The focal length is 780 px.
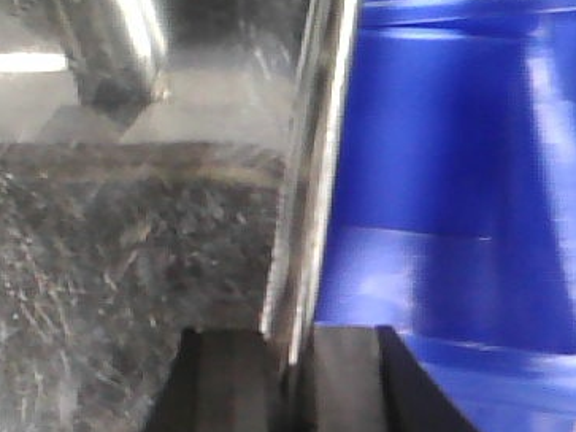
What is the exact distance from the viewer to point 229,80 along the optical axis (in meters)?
0.170

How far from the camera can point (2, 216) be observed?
7.54 inches

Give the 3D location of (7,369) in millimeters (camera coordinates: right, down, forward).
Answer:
(-60, 33, 169)

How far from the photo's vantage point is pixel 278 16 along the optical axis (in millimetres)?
163

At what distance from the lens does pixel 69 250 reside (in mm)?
182

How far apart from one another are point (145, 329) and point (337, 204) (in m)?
0.532

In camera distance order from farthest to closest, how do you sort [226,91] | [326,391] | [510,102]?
[510,102] > [226,91] > [326,391]

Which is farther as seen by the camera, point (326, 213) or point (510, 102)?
point (510, 102)

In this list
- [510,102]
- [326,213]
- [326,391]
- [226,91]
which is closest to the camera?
[326,391]

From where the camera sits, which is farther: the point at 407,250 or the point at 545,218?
the point at 407,250

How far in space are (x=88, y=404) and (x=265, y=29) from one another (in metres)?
0.085

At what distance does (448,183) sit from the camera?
626 millimetres

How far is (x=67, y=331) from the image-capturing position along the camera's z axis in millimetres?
170

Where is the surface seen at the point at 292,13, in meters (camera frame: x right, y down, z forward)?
(0.001, -0.042, 0.161)

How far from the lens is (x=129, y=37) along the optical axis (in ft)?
0.611

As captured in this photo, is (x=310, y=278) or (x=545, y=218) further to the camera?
(x=545, y=218)

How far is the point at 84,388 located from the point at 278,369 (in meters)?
0.070

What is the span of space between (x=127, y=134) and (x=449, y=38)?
447mm

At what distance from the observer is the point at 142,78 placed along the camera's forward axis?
0.610ft

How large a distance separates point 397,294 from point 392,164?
0.355 feet

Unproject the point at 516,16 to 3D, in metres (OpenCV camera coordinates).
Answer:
(0.167, -0.147, 0.571)

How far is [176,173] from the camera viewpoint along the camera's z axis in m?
0.177

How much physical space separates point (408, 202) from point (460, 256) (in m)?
0.062
